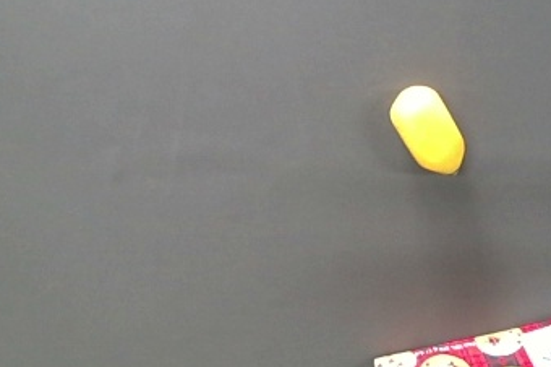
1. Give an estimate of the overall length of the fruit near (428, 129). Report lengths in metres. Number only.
0.088
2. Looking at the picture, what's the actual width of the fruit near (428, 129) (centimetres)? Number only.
4.7
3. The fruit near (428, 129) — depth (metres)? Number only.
0.536
